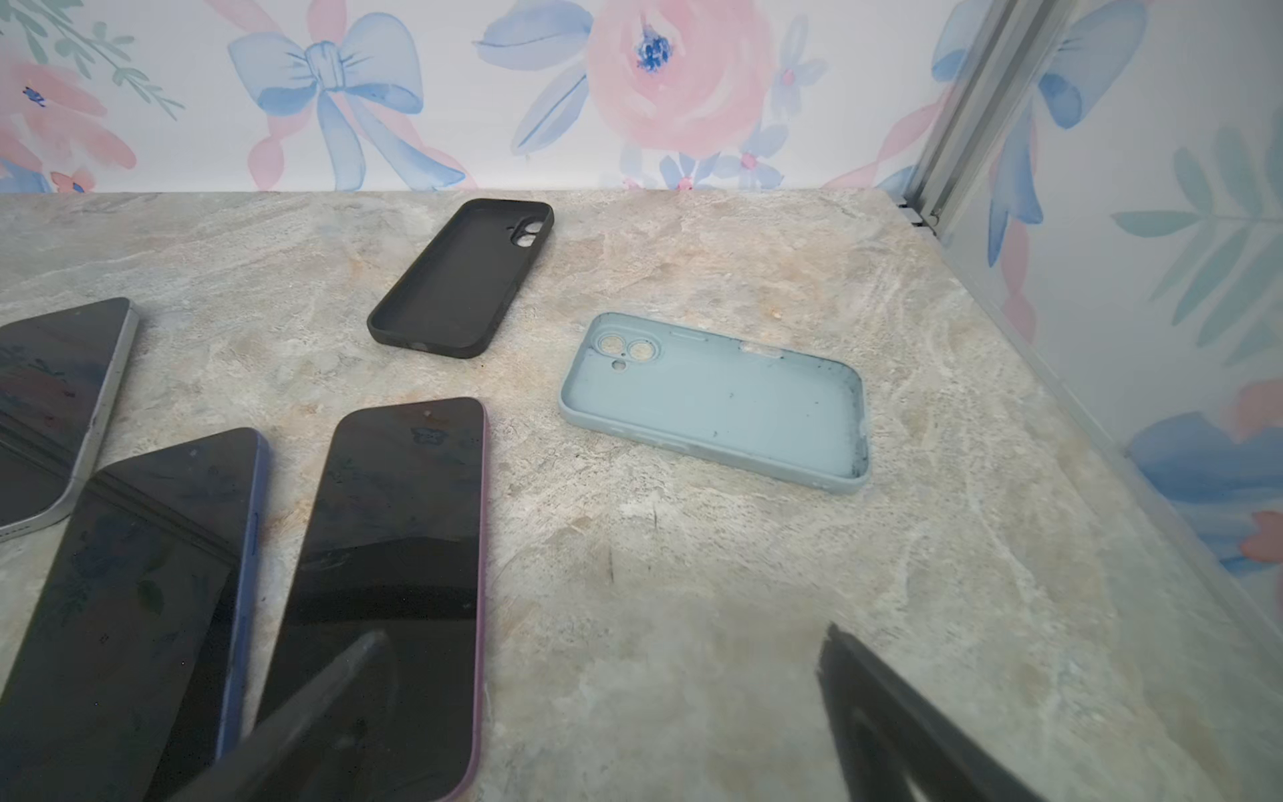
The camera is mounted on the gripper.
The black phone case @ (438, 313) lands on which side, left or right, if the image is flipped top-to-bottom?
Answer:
left
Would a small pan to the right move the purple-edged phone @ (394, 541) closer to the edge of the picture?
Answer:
yes
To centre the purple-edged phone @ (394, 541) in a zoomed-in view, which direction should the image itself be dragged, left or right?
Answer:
right
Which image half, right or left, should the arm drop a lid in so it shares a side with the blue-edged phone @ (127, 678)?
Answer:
left
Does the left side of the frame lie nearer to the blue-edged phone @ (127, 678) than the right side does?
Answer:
yes
